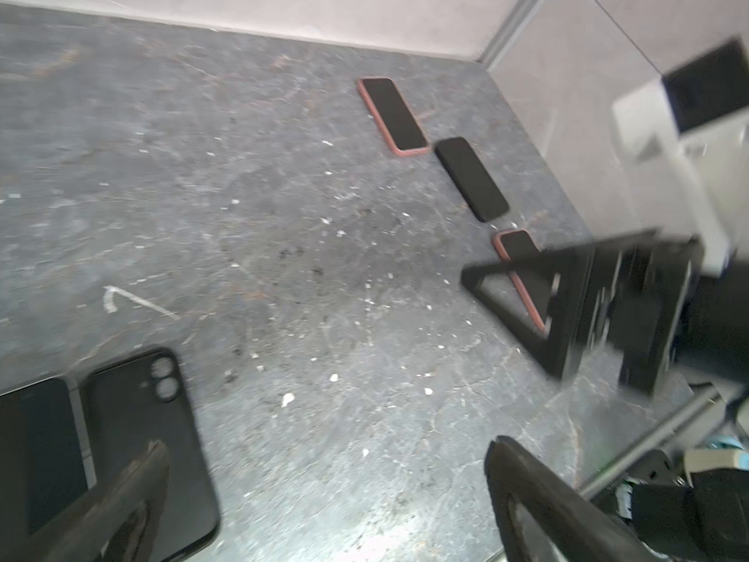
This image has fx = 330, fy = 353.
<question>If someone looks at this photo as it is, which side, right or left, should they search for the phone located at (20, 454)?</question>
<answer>left</answer>
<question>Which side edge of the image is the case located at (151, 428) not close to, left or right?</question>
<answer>right</answer>
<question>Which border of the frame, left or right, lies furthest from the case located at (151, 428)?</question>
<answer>right</answer>
